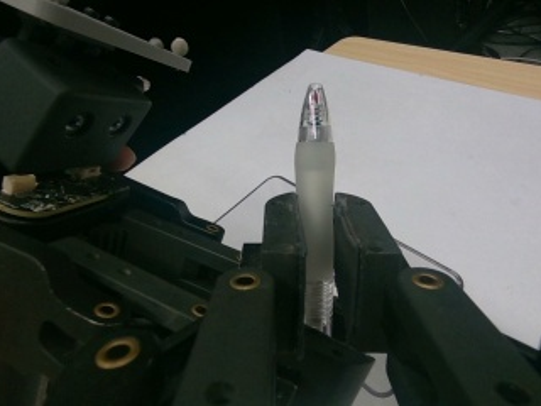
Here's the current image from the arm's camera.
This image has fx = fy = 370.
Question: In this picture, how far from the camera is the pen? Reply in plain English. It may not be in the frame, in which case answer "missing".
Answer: About 9.8 cm from the camera.

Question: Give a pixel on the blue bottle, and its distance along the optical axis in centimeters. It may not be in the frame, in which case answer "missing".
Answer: missing

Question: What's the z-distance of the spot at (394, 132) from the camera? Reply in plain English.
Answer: Approximately 38.9 cm.

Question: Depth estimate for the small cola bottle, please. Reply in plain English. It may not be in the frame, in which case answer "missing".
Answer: missing

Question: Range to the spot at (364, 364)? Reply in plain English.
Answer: It's 9.8 cm away.

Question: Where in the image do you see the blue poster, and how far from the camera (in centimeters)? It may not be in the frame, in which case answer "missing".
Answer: missing

